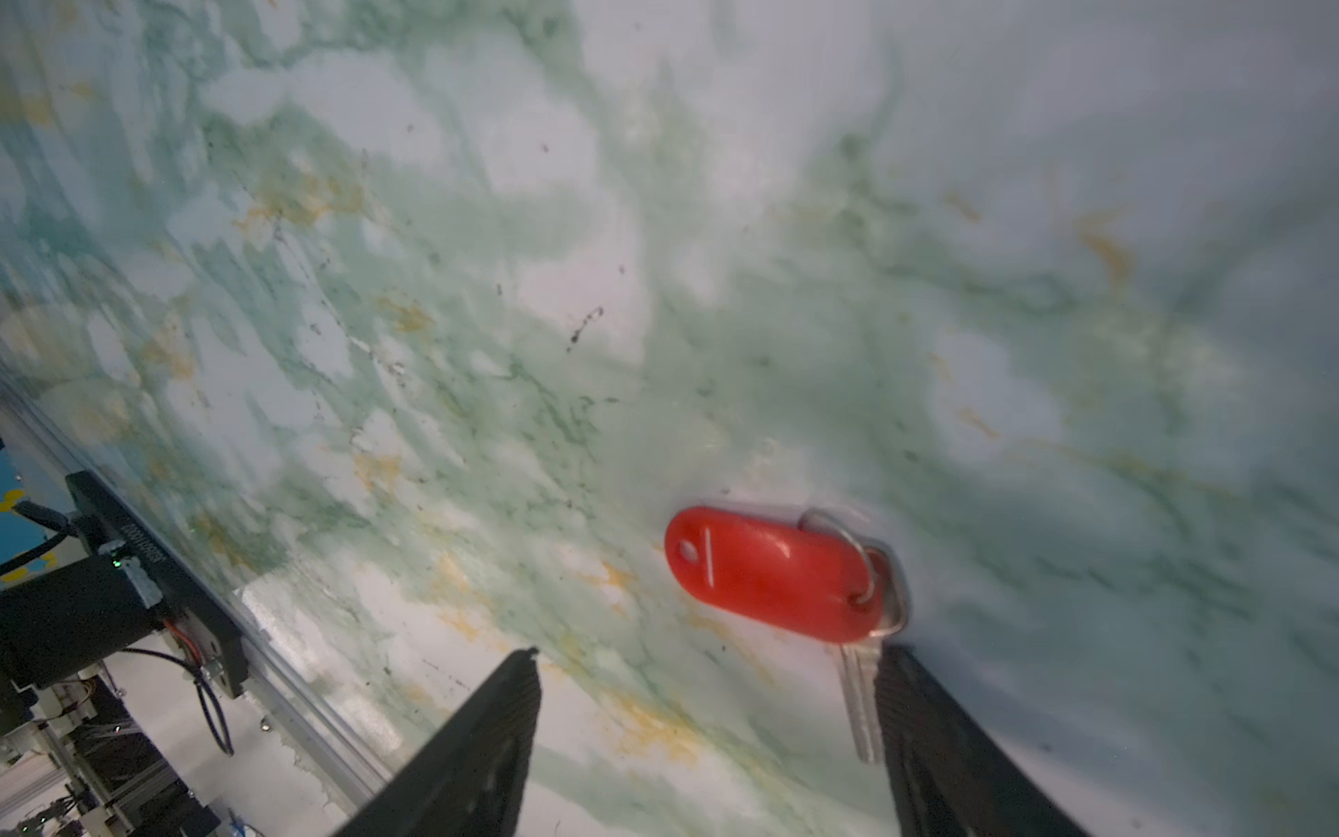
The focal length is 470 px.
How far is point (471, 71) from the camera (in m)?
0.098
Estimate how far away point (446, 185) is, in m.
0.110
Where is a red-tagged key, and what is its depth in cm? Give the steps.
Pixel: (788, 577)
Edge pixels: (665, 539), (881, 604)
Size in pixels = sqrt((881 - 665)^2 + (604 - 539)^2) = 226 px
Actual size ≈ 4.7 cm
Depth = focal length * actual size / size in pixels = 470 * 4.7 / 226 = 9.8 cm
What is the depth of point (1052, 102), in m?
0.061
